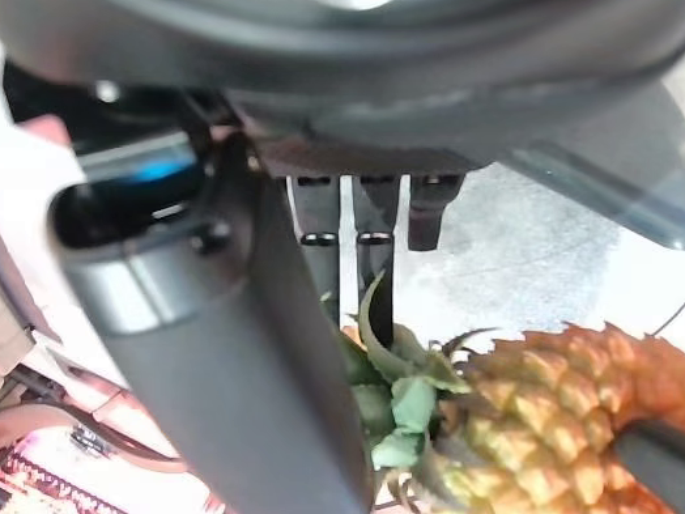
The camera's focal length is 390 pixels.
In camera coordinates, the surface at 293,247 has a depth of 0.070 meters.
The distance between the lens and the surface at 199,416 is 0.059 meters.
The surface at 435,165 is farther from the camera than the surface at 651,9 by 0.060 meters.
Between the surface at 544,20 and the surface at 170,154, the distance is 0.049 meters.
In camera coordinates, the surface at 544,20 has a depth of 0.047 meters.
